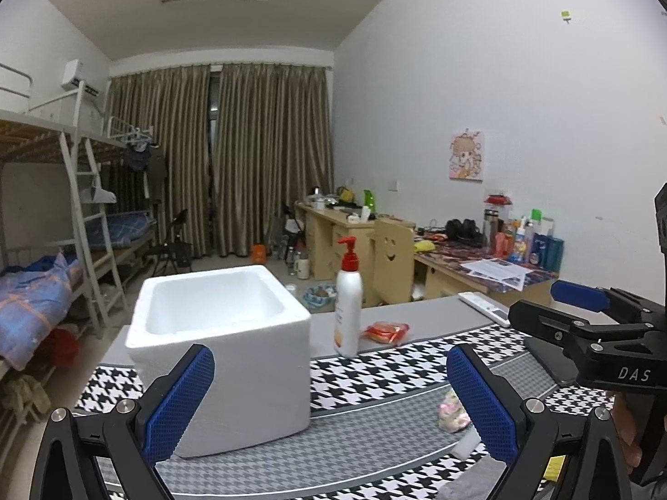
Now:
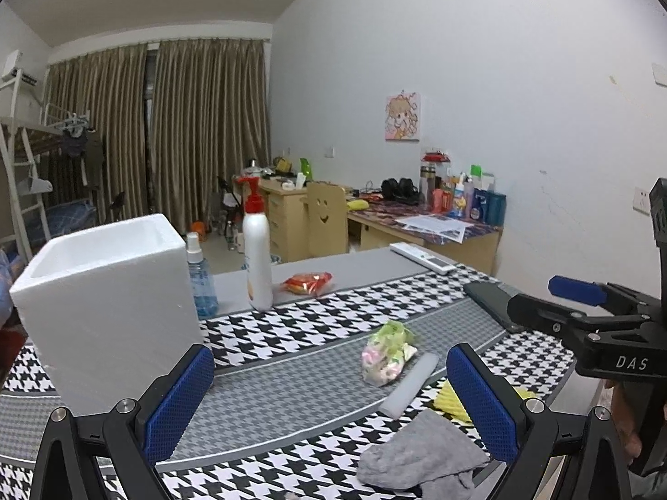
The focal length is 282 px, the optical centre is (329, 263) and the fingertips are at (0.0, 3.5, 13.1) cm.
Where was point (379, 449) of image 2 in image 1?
[453, 485]
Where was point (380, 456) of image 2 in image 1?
[454, 490]
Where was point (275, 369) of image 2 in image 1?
[364, 414]
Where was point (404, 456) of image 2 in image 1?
[471, 491]
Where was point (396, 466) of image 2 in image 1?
[464, 498]
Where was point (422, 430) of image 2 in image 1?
[485, 471]
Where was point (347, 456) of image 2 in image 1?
[424, 489]
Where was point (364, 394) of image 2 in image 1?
[439, 439]
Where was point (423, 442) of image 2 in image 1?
[486, 480]
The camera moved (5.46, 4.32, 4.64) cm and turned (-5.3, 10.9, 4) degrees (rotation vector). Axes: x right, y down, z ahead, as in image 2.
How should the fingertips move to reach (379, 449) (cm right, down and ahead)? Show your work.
Same point in image 1: (453, 485)
Lens distortion: too large to triangulate
Depth: about 17.6 cm
Right of the camera: about 3.7 cm
Down from the camera: about 13.9 cm
Offset = (right, down, depth) - fingertips = (3.7, 13.9, 17.6) - (0.0, 3.5, 13.1) = (3.7, 10.4, 4.5) cm
Between the fingers? no
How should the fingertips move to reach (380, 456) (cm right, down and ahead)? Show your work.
Same point in image 1: (454, 490)
Lens distortion: too large to triangulate
Depth: about 17.1 cm
Right of the camera: about 3.8 cm
Down from the camera: about 14.3 cm
Offset = (right, down, depth) - fingertips = (3.8, 14.3, 17.1) - (0.0, 3.5, 13.1) = (3.8, 10.8, 4.0) cm
Between the fingers? no
